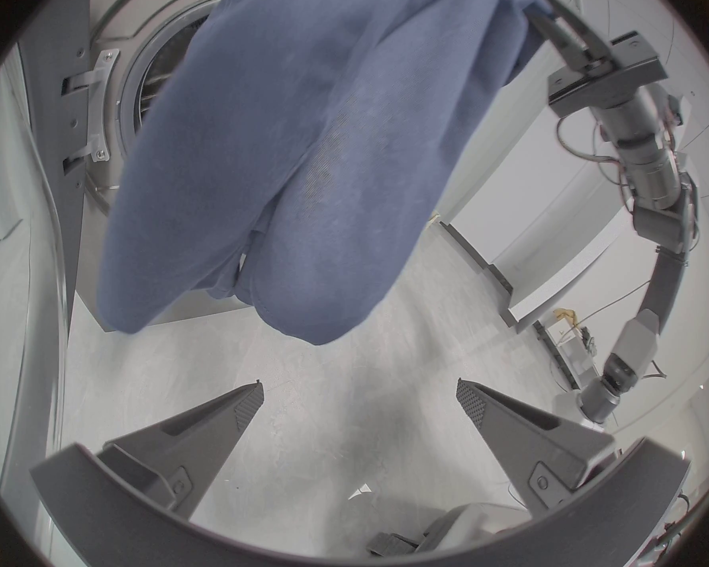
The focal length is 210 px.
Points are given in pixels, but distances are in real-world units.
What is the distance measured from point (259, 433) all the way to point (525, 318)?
1964 millimetres

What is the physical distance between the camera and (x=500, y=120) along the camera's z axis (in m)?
1.151

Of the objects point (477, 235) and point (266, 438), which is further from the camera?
point (477, 235)

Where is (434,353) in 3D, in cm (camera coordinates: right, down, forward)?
(33.6, 29.5, 81.0)

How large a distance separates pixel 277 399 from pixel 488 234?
2511mm

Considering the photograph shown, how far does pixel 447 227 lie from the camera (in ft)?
7.812

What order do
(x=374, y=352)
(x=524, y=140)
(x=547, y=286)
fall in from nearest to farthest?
(x=374, y=352) < (x=547, y=286) < (x=524, y=140)

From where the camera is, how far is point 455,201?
6.600 ft

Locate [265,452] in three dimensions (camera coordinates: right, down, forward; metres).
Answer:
(-0.186, 0.354, 0.339)

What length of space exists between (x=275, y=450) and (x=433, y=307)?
0.927 m

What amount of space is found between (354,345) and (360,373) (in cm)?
9.0

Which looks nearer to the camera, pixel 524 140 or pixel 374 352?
pixel 374 352

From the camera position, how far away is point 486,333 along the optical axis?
1.183m

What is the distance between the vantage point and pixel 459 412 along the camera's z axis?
2.151 ft

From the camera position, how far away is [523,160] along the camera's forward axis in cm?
158.9

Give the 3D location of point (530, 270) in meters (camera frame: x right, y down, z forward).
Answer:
(2.094, -0.148, 1.986)

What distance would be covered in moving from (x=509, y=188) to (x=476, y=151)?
0.761 metres

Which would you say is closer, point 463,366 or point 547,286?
point 463,366

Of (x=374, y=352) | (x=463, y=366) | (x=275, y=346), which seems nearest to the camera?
(x=275, y=346)

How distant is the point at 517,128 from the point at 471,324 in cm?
194.5

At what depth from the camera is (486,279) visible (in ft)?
6.525

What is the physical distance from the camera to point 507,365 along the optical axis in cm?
107.9

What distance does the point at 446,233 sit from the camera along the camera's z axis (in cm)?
230.4
